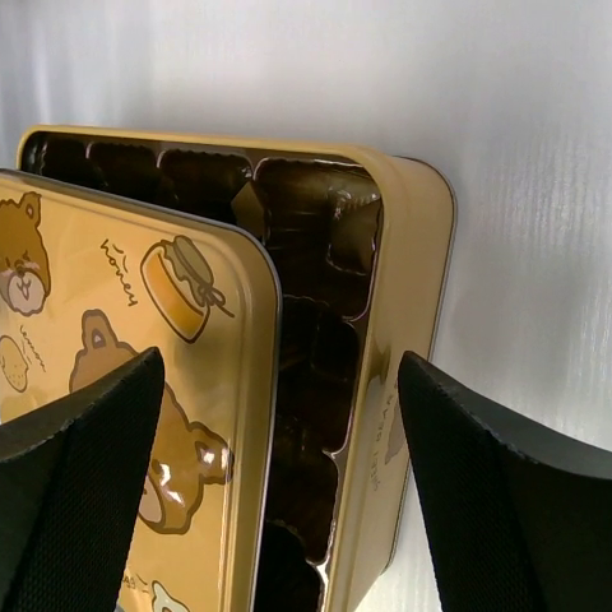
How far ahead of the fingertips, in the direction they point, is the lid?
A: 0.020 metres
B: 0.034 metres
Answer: B: 0.034 metres
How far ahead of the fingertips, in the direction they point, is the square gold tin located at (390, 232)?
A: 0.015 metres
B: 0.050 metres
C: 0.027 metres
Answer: A: 0.015 metres
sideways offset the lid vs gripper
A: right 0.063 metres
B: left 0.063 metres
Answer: B: left 0.063 metres
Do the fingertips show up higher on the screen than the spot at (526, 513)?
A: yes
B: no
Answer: A: yes
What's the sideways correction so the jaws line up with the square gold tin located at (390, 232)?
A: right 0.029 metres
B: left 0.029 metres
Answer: A: right 0.029 metres
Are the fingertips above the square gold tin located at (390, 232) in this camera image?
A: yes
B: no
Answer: B: no
